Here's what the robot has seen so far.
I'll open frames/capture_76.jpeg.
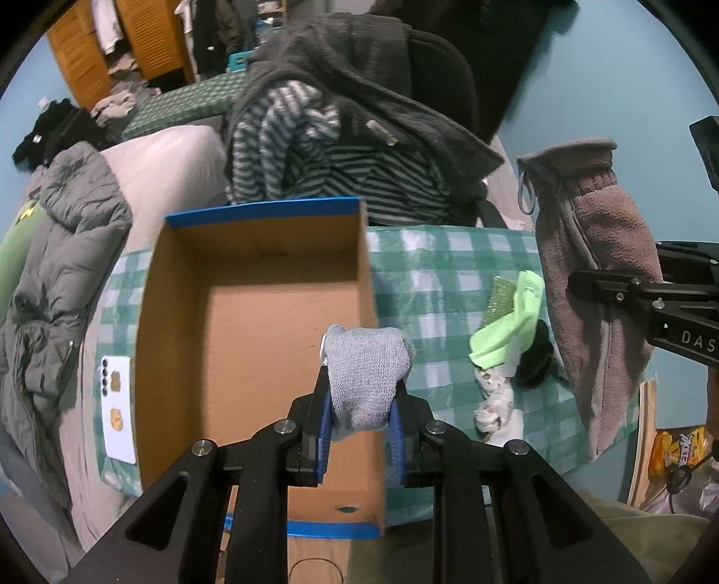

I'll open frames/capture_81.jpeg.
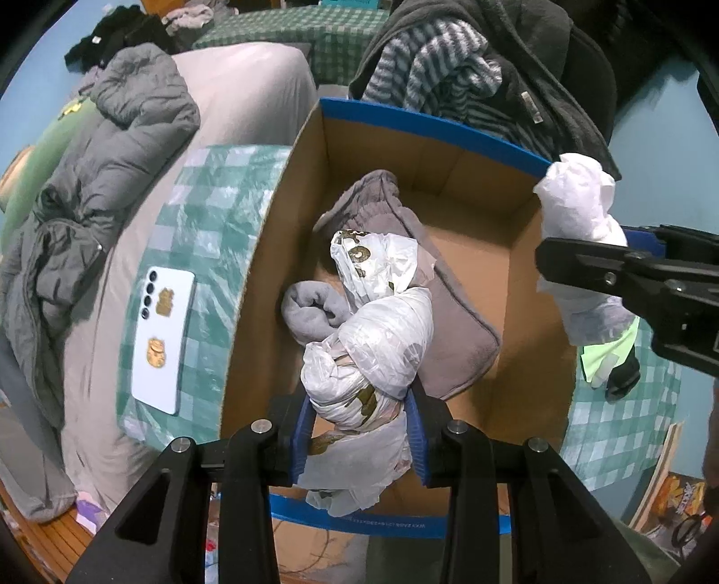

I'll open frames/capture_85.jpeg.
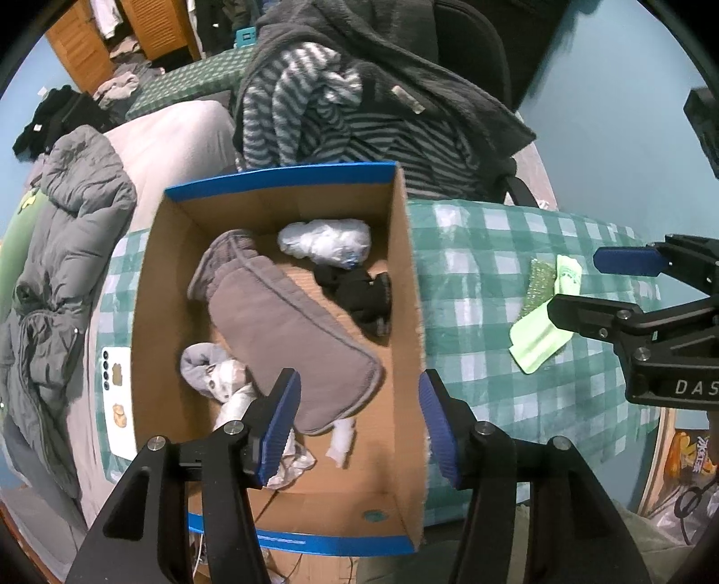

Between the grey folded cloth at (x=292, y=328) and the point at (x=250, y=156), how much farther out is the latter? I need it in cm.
13.8

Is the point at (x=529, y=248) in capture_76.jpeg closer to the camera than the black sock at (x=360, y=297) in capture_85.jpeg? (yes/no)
no

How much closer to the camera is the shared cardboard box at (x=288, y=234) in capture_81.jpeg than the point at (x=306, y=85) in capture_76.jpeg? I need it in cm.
11.9

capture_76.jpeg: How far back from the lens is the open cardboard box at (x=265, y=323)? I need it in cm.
32.0

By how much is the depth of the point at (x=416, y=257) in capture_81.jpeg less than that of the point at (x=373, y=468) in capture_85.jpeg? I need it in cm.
13.5

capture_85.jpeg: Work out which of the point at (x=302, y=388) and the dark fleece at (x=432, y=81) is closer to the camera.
point at (x=302, y=388)

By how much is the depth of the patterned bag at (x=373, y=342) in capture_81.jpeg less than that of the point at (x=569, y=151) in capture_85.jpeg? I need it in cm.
45.2

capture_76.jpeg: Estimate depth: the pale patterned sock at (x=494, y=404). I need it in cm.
26.3

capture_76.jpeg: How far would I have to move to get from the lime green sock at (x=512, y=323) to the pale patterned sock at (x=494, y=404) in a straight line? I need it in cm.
10.5

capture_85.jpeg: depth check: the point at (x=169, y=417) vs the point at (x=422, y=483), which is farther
point at (x=169, y=417)

